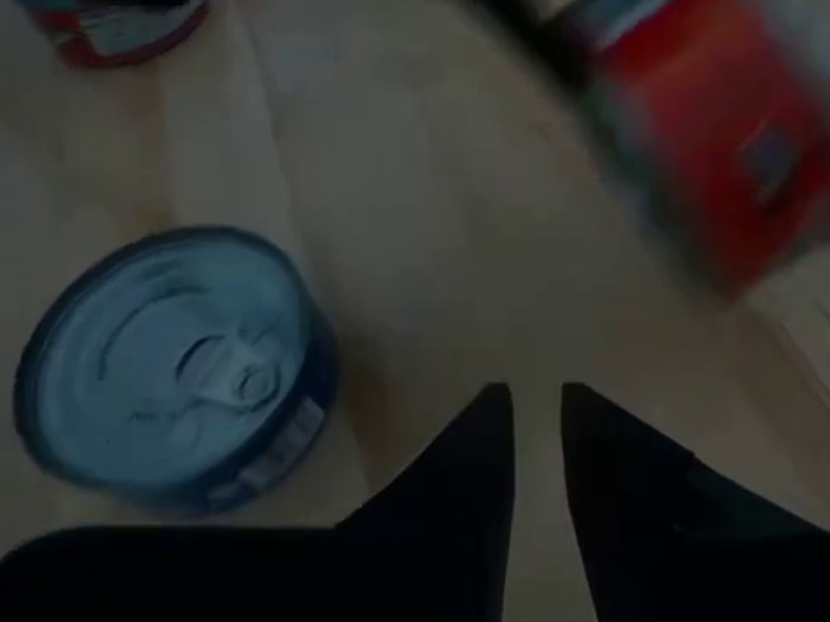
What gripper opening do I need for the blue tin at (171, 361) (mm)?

89 millimetres

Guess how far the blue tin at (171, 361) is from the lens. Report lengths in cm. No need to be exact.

17 centimetres

